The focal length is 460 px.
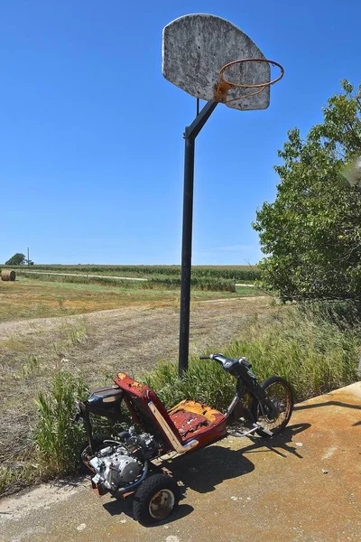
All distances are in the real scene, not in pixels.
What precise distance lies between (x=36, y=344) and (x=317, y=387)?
25.5 ft

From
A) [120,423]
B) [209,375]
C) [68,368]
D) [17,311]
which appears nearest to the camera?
[120,423]

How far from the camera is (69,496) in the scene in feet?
11.2

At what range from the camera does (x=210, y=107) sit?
5180 mm

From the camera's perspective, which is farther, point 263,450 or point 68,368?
point 68,368

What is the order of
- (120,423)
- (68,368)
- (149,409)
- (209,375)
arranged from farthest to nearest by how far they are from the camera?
(68,368), (209,375), (120,423), (149,409)

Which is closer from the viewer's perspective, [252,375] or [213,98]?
[252,375]

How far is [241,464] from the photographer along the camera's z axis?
3908mm

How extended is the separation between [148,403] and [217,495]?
885 mm

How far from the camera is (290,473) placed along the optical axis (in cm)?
369

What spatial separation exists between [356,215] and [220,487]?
7.16m

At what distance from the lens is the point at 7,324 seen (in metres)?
15.5

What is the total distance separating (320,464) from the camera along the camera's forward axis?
12.6 feet

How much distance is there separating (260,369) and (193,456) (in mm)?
1953

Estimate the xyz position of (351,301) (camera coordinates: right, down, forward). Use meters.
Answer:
(4.18, 0.74, 11.12)

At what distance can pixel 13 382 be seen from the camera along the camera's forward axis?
7.25 metres

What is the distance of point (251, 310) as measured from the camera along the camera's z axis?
786 inches

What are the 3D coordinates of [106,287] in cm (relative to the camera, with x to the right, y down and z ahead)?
(-719, 161, 4397)

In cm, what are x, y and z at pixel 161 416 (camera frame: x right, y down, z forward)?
(-14, 107, 334)

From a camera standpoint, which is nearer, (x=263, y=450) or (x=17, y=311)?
(x=263, y=450)

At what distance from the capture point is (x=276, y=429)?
4488 millimetres

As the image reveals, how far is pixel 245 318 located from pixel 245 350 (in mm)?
9630

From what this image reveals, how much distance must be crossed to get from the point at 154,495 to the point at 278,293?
10.0m
